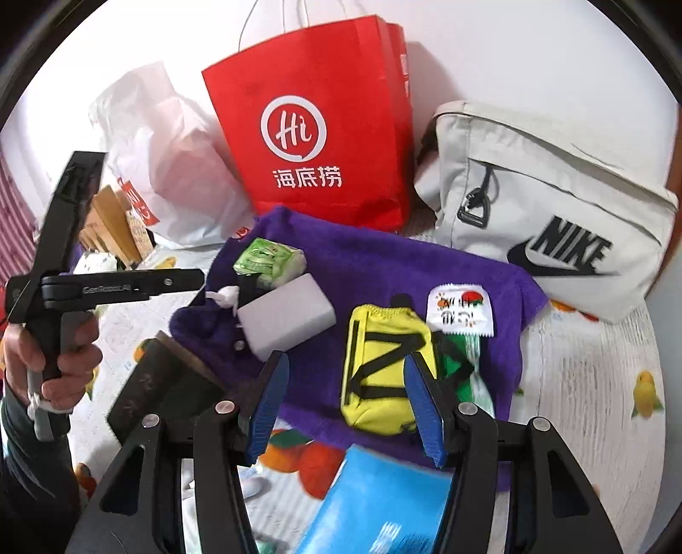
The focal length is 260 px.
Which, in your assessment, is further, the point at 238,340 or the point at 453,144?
the point at 238,340

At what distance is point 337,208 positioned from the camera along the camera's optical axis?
319mm

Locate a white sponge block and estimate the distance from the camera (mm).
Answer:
[285, 315], 226 mm

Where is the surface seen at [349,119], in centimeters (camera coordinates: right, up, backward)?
(0.3, 17.4, -22.8)

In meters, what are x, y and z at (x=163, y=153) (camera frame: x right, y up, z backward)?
(-0.251, 0.187, -0.258)

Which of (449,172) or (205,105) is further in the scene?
(205,105)

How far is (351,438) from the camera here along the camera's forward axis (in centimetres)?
15.8

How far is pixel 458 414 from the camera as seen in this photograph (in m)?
0.071

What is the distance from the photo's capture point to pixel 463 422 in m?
0.068

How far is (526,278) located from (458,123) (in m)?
0.167

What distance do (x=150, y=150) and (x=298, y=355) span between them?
0.329 m

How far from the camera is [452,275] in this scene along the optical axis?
0.263 metres

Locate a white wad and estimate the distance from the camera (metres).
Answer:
(226, 295), 0.275 metres

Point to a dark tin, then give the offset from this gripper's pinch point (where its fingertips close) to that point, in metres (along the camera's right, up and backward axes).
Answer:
(166, 384), offset (-0.154, -0.043, -0.043)

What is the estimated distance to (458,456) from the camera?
0.060 meters

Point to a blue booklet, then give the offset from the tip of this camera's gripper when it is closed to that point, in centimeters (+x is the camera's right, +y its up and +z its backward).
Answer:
[379,503], offset (1.7, -8.2, 2.0)

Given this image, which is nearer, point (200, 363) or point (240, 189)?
point (200, 363)

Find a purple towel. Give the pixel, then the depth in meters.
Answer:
[367,264], 0.305 meters

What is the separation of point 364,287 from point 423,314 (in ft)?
0.235

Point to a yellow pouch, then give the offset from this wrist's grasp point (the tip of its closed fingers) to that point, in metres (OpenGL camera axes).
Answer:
[383,367], offset (0.027, -0.024, -0.068)

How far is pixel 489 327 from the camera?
0.690 feet

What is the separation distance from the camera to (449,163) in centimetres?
23.5

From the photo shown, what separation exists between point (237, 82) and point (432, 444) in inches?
14.17
